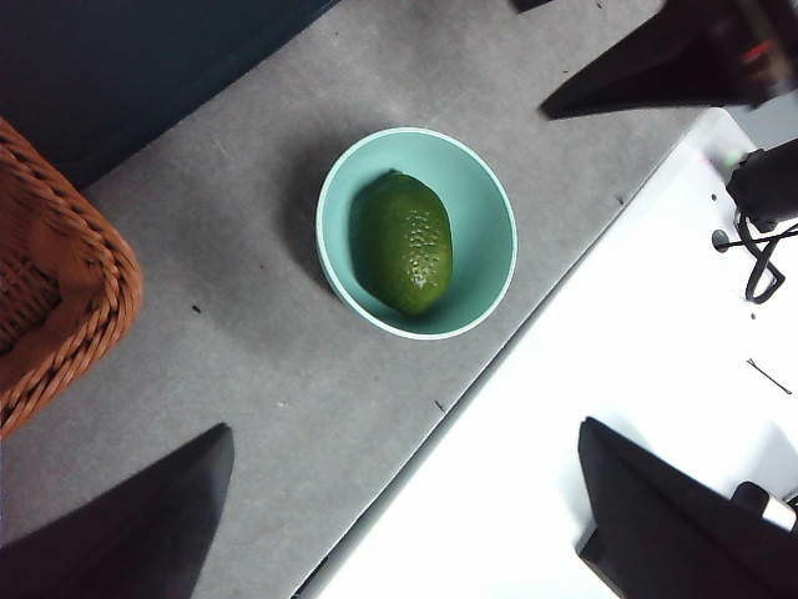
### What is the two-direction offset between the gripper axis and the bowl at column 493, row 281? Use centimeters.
Go 4.9 centimeters to the right and 3.6 centimeters down.

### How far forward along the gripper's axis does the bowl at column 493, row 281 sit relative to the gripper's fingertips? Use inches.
Around 8.4 inches to go.

